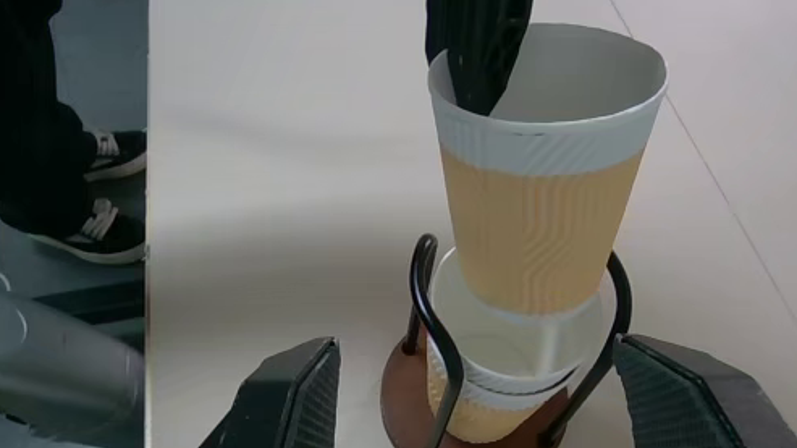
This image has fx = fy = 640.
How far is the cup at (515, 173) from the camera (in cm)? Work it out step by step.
Physical span ≈ 5.4 cm
Endpoints: (447, 185), (641, 153)
Span in pixels = √((641 - 447)² + (185 - 153)²) = 197 px
Depth = focal length · physical span / span in pixels = 640 · 5.4 / 197 = 17.5 cm
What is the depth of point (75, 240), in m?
1.156
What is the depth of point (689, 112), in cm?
48.7
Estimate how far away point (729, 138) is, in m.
0.478
